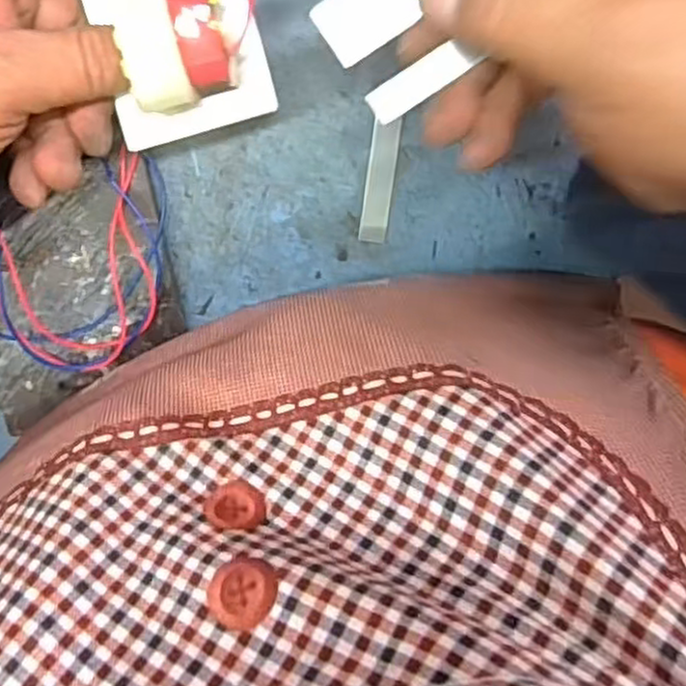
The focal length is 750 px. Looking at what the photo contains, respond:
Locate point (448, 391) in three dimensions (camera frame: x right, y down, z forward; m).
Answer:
(0.028, 0.010, 0.223)

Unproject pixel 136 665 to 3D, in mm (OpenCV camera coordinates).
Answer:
(-48, 70, 189)

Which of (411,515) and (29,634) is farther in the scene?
(411,515)

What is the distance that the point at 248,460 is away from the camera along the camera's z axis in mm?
229

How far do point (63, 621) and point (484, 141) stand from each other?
177 mm

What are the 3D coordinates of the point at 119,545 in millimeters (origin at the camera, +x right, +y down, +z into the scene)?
(-60, 51, 212)

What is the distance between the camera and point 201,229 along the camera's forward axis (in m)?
0.31

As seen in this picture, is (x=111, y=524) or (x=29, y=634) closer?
(x=29, y=634)

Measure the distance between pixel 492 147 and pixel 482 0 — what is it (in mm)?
49

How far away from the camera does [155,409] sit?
241 mm

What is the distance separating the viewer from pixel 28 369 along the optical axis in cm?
30.6

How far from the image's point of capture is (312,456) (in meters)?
0.23

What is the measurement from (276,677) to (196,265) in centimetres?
17.4

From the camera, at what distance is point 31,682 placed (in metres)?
0.19

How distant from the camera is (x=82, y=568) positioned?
20.5cm

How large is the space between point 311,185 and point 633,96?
0.15 meters

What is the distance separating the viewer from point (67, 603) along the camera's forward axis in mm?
199

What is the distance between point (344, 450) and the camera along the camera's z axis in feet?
0.74

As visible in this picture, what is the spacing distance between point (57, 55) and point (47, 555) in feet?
0.48

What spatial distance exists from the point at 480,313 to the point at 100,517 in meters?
0.14
